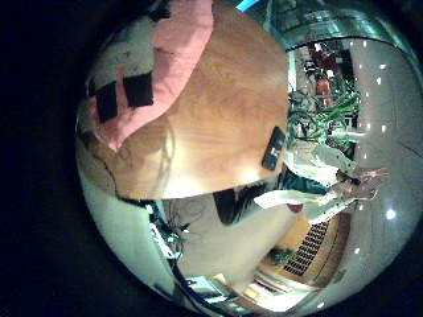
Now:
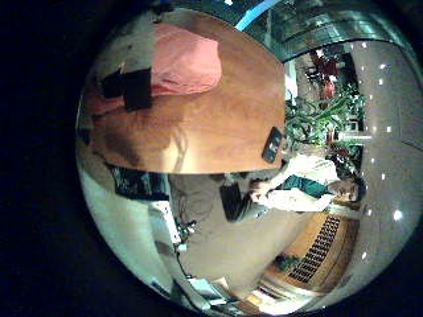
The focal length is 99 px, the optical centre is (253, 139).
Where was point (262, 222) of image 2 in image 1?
[255, 217]
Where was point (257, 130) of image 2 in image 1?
[255, 131]
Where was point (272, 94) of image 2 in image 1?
[274, 85]
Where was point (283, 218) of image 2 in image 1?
[277, 212]
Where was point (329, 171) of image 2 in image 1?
[330, 172]
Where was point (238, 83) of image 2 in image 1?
[233, 70]
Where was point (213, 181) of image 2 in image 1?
hidden
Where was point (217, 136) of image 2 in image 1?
[203, 145]
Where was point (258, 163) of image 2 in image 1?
[258, 172]
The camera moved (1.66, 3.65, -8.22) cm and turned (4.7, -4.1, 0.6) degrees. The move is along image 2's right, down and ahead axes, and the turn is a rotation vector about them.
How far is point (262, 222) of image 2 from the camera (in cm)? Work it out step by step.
Same point in image 1: (255, 217)
Lens distortion: too large to triangulate
Depth by eye: about 149.5 cm
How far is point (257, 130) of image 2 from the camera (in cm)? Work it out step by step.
Same point in image 1: (255, 131)
Lens distortion: small
With the camera's turn undone = (255, 131) rotated by (-4.7, 4.1, -0.6) degrees = (262, 139)
Parallax in y = 139 - 130 = 9 px, too small to triangulate
Depth by eye: about 37.9 cm
